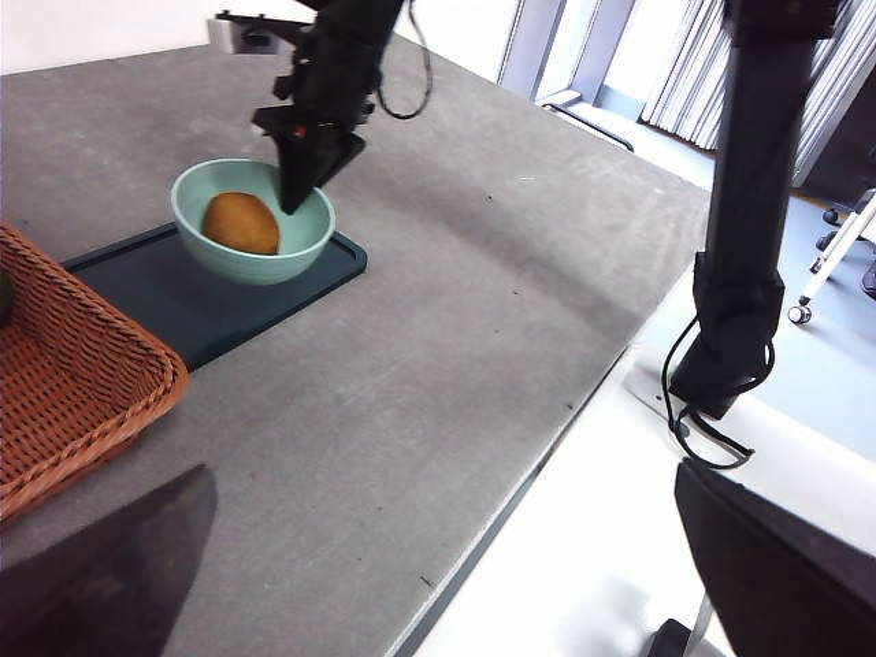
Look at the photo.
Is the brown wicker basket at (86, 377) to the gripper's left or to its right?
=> To reach the brown wicker basket at (86, 377), the hand has to go left.
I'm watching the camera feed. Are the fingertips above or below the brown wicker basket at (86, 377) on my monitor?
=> In the image, the fingertips are below the brown wicker basket at (86, 377).
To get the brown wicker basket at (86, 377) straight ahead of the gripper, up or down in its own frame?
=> For pointing at the brown wicker basket at (86, 377), the required vertical shift in the tool frame is down.
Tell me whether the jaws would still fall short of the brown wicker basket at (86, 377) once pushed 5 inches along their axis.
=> yep
